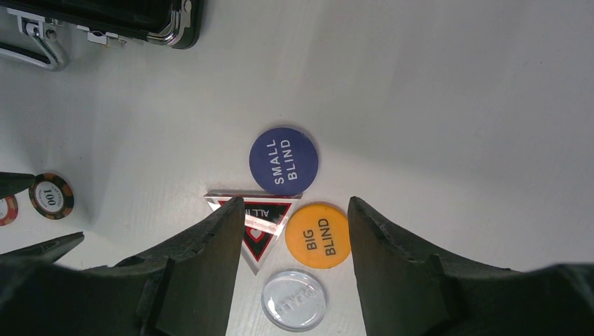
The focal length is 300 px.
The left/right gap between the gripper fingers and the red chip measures 25 centimeters to the left.
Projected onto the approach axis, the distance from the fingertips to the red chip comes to 6 centimeters.
